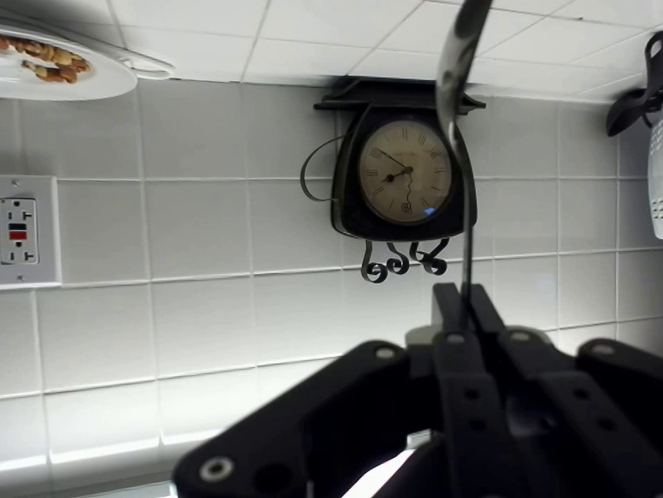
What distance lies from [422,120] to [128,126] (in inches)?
13.01

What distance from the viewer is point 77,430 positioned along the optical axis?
571 mm

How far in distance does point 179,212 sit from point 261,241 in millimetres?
96

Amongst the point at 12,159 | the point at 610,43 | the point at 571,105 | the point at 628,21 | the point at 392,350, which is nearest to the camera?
the point at 392,350

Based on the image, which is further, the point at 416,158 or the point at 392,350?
the point at 416,158

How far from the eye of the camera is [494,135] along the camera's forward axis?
0.673 m

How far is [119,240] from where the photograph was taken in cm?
57.1

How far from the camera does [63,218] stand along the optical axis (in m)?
0.557

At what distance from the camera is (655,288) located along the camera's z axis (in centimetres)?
75.6

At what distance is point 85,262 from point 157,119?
173 mm

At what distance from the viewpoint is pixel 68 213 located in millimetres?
558

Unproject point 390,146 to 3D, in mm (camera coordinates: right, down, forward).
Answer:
(70, -121, 595)

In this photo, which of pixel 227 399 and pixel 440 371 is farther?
pixel 227 399

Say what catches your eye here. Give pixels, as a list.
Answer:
- spoon [452, 76]

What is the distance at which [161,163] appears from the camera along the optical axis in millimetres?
578

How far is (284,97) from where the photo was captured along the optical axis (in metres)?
0.606

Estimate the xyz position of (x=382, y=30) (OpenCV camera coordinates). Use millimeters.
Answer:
(44, -186, 433)

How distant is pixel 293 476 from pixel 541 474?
42mm
